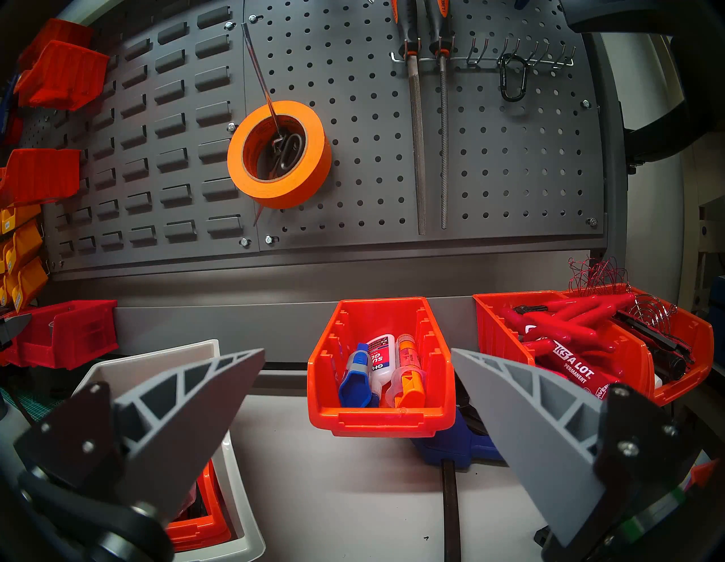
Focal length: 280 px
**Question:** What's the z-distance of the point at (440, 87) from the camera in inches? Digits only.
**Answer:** 11.8

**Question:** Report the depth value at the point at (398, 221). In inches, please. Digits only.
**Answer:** 13.4

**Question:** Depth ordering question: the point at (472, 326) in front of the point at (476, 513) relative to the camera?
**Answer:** No

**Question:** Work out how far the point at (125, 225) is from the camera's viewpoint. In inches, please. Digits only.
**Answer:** 15.1

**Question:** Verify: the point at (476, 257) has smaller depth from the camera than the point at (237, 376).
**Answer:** No

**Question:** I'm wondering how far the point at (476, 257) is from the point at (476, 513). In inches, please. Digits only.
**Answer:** 14.1

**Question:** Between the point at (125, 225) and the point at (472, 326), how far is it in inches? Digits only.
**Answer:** 20.7

